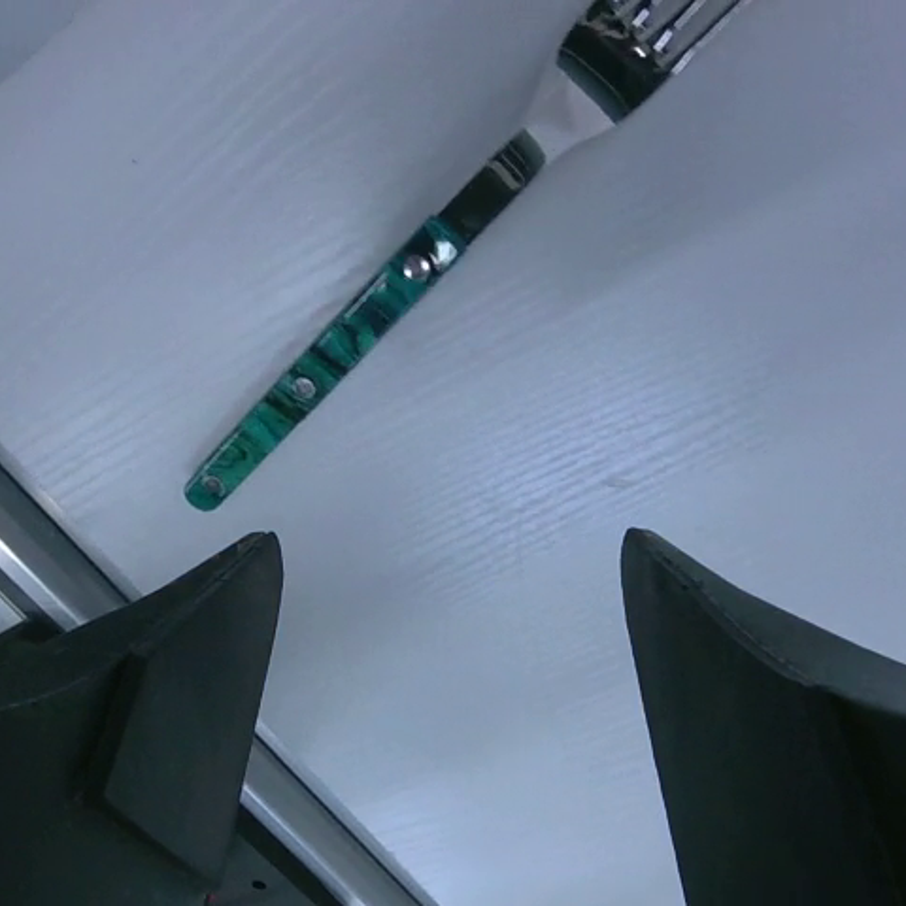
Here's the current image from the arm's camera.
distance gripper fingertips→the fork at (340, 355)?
2.7 inches.
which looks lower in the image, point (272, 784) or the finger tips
Point (272, 784).
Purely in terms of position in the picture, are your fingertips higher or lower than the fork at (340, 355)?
Lower.
